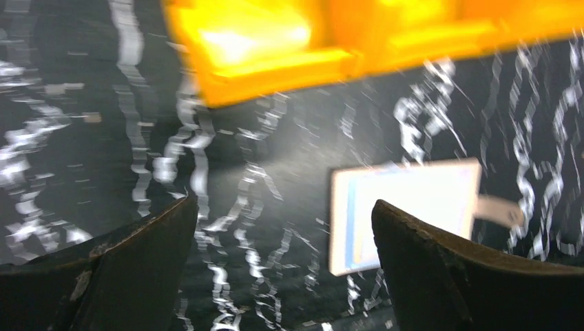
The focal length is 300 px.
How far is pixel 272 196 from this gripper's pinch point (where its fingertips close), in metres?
0.116

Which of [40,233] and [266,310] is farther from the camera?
[266,310]

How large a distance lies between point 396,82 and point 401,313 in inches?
8.27

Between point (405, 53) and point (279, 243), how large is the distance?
0.625ft

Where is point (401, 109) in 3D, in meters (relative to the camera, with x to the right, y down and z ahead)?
(0.106, -0.054, 0.273)

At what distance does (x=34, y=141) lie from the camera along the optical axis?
214 millimetres

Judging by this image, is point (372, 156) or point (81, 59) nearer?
point (81, 59)

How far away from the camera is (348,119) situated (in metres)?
0.264

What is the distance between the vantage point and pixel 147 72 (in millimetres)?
220

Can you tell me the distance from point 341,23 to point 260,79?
79 mm

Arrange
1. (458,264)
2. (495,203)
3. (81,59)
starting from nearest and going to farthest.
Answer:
(458,264), (81,59), (495,203)

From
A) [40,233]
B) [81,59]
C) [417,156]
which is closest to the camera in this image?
[81,59]

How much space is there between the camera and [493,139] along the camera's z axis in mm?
304

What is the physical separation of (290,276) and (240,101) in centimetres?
17.1

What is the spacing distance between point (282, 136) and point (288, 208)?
0.066 metres

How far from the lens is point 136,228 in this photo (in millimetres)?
100

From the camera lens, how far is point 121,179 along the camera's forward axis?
0.767 feet

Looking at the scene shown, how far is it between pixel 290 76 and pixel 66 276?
17.5 centimetres

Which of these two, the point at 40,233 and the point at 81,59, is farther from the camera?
the point at 40,233

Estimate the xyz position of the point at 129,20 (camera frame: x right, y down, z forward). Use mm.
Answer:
(-112, -105, 210)

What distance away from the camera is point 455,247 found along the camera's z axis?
85 millimetres

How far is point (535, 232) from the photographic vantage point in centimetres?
34.9

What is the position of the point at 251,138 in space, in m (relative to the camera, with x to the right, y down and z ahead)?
(-0.029, -0.025, 0.249)

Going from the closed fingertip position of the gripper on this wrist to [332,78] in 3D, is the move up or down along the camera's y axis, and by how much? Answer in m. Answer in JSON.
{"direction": "up", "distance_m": 0.085}

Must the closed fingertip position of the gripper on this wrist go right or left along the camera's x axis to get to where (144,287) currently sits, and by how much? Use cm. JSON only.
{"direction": "left", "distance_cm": 4.4}

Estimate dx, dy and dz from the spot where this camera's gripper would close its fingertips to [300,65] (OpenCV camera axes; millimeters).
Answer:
(12, -86, 50)

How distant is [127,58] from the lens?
21.5 centimetres
